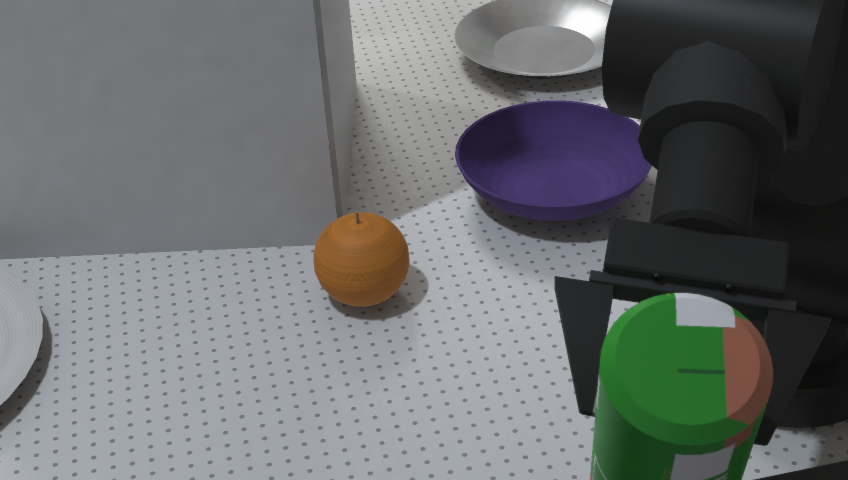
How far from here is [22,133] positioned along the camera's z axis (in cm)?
101.5

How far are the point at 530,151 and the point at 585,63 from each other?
0.176 meters

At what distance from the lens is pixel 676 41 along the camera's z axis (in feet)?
2.236

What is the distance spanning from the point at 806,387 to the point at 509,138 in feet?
1.281

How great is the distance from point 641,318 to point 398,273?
45.2 centimetres

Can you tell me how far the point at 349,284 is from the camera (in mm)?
973

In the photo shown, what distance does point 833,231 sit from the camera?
0.812m

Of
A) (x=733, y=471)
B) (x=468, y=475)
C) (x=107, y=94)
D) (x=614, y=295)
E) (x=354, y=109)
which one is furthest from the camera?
(x=354, y=109)

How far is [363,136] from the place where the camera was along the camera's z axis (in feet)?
3.979

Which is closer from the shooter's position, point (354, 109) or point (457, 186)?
point (457, 186)

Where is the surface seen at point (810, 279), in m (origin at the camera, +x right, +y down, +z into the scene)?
(0.240, 0.025, 0.822)

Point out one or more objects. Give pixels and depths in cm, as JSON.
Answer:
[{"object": "bowl", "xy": [552, 159], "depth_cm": 115.7}]

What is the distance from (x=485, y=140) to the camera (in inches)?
45.16

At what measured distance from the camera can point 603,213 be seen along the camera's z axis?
3.591ft

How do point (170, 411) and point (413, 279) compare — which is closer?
point (170, 411)

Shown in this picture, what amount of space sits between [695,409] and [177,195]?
61.7 centimetres

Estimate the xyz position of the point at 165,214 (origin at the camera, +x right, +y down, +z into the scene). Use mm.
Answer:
(-207, -20, 1060)

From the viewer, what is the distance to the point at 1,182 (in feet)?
3.417
